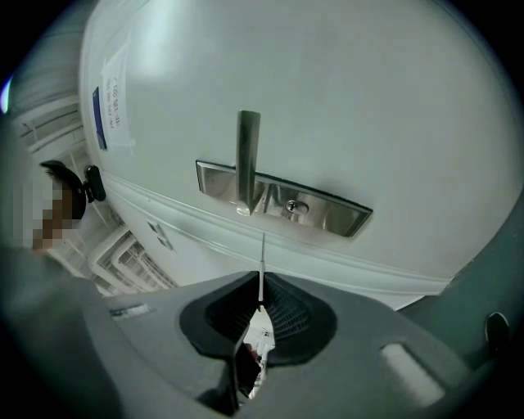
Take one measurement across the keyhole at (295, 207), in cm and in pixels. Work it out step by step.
Real size ≈ 3.9 cm
Opposite edges: (285, 205), (309, 210)
Size in the image = sqrt((309 - 285)^2 + (210 - 205)^2) = 25 px
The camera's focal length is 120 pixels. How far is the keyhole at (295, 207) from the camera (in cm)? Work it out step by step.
Distance from the camera = focal length * real size / size in the image = 120 * 3.9 / 25 = 18.7 cm
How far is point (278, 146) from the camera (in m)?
0.156
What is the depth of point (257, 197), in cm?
20.4
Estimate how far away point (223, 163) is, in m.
0.194
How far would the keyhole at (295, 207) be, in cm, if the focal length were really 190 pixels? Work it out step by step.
Distance from the camera = focal length * real size / size in the image = 190 * 3.9 / 25 = 29.6 cm
